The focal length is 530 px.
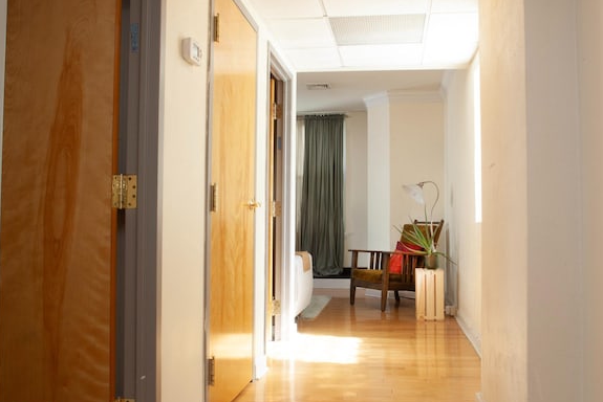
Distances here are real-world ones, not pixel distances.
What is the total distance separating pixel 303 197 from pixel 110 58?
5.87m

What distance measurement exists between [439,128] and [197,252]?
191 inches

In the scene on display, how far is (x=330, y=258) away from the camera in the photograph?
744 centimetres

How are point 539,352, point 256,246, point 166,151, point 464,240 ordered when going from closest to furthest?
point 539,352 → point 166,151 → point 256,246 → point 464,240

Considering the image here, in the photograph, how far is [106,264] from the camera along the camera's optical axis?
1.80 meters

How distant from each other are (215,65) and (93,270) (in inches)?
43.1

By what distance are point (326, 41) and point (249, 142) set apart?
3.88ft

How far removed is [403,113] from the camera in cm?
656

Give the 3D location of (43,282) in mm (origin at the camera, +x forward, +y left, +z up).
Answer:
(1823, 876, -276)

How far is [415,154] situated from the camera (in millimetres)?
6530

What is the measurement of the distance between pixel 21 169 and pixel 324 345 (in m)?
2.66

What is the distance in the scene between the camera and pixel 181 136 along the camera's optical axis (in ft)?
6.79

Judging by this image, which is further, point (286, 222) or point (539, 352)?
point (286, 222)

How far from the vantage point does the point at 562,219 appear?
155 cm

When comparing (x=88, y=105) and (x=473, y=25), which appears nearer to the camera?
(x=88, y=105)

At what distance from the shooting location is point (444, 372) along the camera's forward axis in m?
3.23

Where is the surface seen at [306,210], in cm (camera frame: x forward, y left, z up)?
(759, -8, -14)

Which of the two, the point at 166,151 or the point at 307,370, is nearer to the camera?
the point at 166,151

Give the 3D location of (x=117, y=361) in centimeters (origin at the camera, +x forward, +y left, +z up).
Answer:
(182, 63, -55)

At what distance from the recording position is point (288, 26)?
3437 millimetres

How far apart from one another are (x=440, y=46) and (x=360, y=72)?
1870 millimetres

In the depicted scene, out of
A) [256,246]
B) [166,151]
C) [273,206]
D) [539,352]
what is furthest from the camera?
[273,206]

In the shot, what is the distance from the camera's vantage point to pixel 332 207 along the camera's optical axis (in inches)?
295
